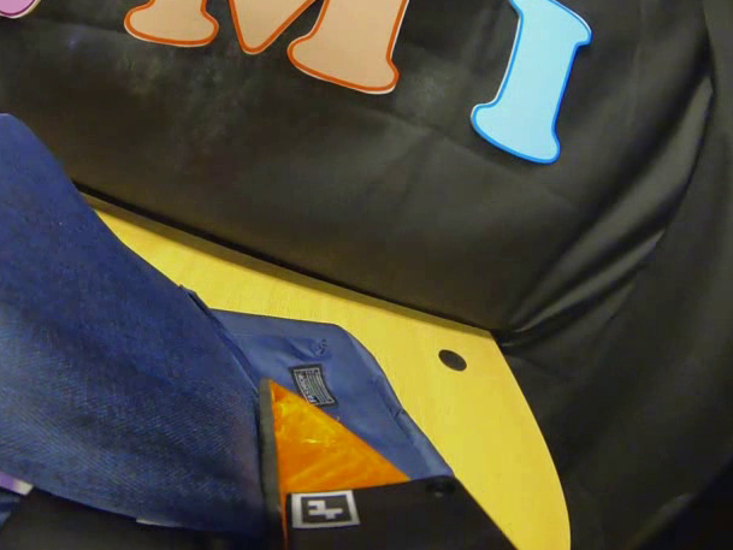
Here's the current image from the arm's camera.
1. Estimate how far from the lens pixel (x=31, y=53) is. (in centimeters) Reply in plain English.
Seen from the camera, pixel (x=31, y=53) lies at a depth of 30.9 centimeters.
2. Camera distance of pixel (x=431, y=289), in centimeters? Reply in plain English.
Pixel (x=431, y=289) appears at a camera distance of 67.0 centimeters.
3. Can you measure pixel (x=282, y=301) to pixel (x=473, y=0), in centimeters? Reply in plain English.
As the crow flies, pixel (x=282, y=301) to pixel (x=473, y=0) is 55.5 centimeters.
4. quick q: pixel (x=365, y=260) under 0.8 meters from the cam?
yes
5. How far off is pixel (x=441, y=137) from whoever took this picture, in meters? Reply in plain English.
The depth of pixel (x=441, y=137) is 0.505 meters.
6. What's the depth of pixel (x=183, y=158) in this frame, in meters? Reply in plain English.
Pixel (x=183, y=158) sits 0.467 meters from the camera.
